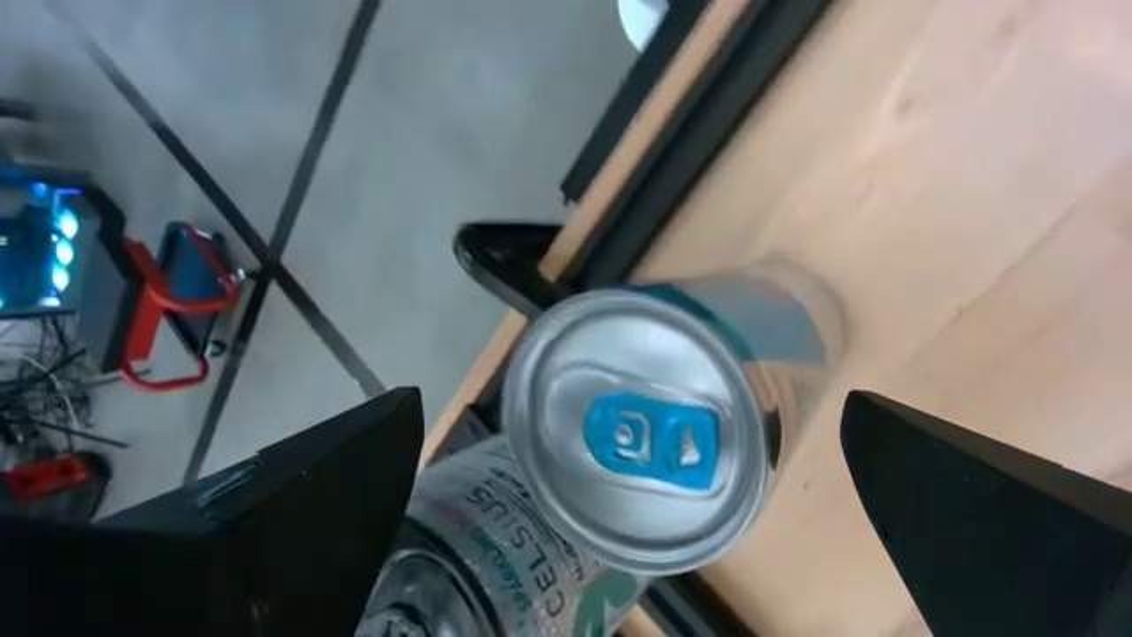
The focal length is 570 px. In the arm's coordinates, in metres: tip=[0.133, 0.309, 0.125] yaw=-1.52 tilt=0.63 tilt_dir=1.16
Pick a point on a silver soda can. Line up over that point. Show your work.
Silver soda can: at (641, 441)
Going straight down, the gripper lands at: (624, 424)
Offset right in the picture ≈ 0.007 m
Offset up in the picture ≈ 0.000 m
Picture right, in the arm's axes = (cos(yaw), sin(yaw)) = (cos(-1.52), sin(-1.52)) = (0.051, -0.999)
Picture up, in the arm's axes = (-sin(yaw), cos(yaw)) = (0.999, 0.051)
Move = offset right * picture right + offset up * picture up = 0.007 * (0.051, -0.999) + 0.000 * (0.999, 0.051) = (0.000, -0.007) m
Target = tip + move = (0.133, 0.309) + (0.000, -0.007) = (0.133, 0.302) m
Length of the move = sqrt(0.000^2 + (-0.007)^2) = 0.007 m
Lined up already (within 0.02 m)? 0.007 < 0.02, so yes
